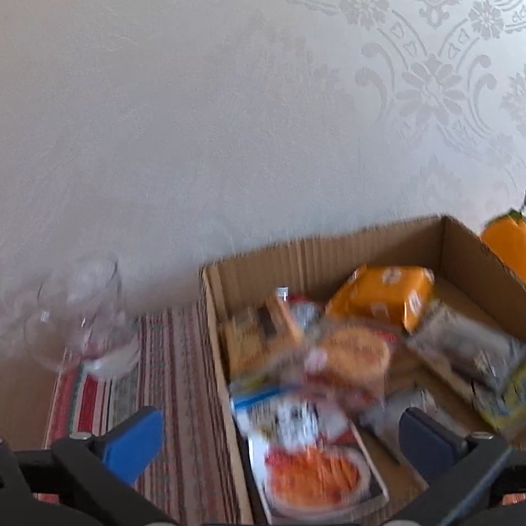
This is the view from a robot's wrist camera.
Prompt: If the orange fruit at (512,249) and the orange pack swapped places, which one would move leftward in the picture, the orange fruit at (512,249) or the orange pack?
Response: the orange fruit

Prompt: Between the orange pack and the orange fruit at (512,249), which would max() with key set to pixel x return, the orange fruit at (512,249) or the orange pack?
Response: the orange fruit

